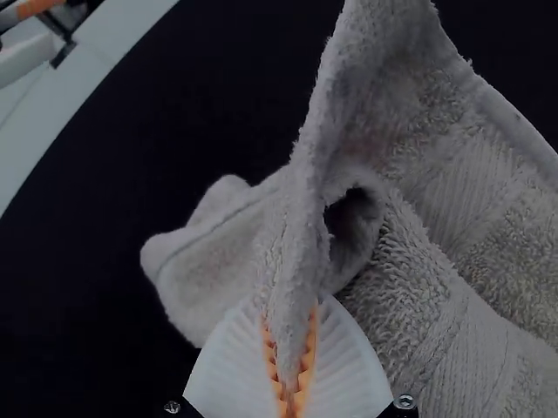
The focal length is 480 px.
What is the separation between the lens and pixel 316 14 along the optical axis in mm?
314

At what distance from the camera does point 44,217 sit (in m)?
0.360

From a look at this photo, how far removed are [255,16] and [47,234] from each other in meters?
0.241

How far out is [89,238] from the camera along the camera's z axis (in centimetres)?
32.2

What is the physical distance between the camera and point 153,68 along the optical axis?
1.220 feet

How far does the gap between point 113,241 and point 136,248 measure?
2.4 centimetres

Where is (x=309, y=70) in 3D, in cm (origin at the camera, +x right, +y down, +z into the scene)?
(1.5, -9.4, 29.1)

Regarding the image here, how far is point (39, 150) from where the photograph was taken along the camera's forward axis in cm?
46.6

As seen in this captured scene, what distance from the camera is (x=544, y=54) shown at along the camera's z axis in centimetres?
23.5

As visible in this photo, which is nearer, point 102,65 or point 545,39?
point 545,39

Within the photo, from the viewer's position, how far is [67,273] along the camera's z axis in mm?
319

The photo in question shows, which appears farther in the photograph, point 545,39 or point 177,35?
point 177,35

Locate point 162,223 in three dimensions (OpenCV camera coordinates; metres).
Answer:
(-0.077, 0.002, 0.296)

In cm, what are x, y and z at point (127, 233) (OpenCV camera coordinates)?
(-10.5, 1.0, 30.6)

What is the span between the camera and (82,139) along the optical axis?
1.232ft

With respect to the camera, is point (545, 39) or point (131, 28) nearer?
point (545, 39)

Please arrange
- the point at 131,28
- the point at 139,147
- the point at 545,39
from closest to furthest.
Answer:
the point at 545,39 < the point at 139,147 < the point at 131,28

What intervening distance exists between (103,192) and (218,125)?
4.11 inches

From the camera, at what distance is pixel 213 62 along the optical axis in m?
0.337

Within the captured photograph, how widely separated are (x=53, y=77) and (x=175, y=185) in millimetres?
386

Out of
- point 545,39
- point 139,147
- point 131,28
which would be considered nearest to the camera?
point 545,39

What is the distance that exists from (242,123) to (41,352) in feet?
0.731
